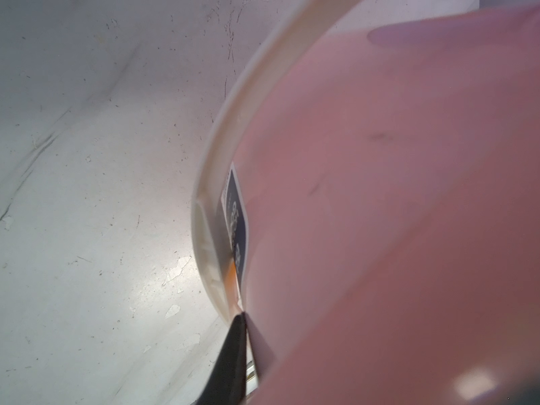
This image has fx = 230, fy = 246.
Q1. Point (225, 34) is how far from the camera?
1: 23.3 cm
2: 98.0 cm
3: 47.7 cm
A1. 1

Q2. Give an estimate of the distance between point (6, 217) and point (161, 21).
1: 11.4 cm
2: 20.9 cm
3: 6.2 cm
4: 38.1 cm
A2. 2

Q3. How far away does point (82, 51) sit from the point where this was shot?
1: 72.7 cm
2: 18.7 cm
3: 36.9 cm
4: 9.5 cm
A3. 2

